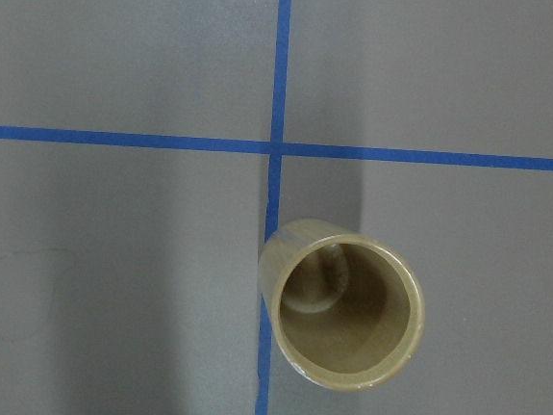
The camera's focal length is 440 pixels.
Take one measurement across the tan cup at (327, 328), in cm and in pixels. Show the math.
Real span ≈ 7.8 cm
Endpoints: (309, 380), (362, 237)
Apparent span = sqrt((362 - 309)^2 + (380 - 237)^2) = 153 px
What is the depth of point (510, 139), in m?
0.371
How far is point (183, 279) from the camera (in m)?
0.356
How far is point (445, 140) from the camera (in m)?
0.368
